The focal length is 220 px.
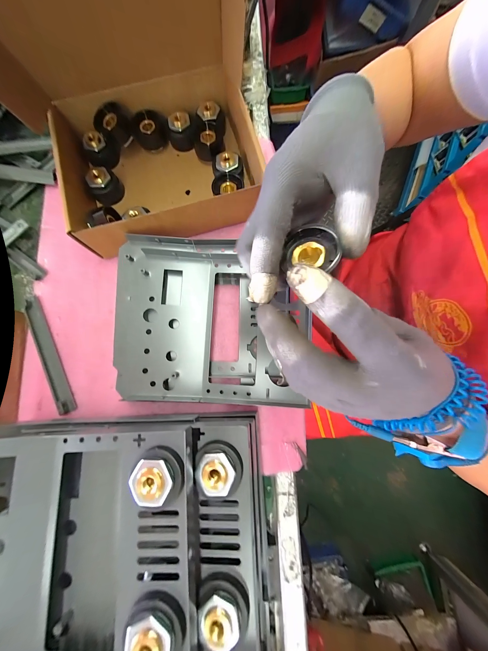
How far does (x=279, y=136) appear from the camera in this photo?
3.566 feet

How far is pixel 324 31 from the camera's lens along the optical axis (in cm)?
81.9

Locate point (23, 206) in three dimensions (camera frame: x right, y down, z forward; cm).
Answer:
(-29.9, -16.1, 29.3)

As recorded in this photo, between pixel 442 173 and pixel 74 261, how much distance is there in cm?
112.5

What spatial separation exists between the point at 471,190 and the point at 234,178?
0.735 ft

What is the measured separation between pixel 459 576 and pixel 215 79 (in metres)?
1.450

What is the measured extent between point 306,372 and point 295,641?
0.955ft

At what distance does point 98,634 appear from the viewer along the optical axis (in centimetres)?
15.6

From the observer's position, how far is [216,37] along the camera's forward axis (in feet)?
1.078

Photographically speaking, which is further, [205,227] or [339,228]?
[205,227]

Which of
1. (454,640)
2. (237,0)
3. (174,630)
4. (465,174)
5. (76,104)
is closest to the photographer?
(174,630)

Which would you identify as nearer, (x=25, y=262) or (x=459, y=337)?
(x=459, y=337)

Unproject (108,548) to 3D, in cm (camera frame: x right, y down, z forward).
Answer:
(-13.2, 21.7, 21.1)

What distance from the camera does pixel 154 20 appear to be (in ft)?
0.946

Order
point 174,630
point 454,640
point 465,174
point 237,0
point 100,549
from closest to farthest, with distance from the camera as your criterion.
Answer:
point 174,630
point 465,174
point 100,549
point 237,0
point 454,640

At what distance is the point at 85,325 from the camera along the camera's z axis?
0.850 ft

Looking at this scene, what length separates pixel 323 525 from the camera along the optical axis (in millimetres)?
936

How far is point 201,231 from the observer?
27.2 cm

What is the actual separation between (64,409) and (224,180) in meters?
0.316

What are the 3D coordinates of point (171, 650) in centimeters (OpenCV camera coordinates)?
(-4.3, 19.1, 12.8)

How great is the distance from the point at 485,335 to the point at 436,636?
1184 millimetres

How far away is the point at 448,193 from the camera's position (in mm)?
206

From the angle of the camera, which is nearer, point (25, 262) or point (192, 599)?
point (192, 599)
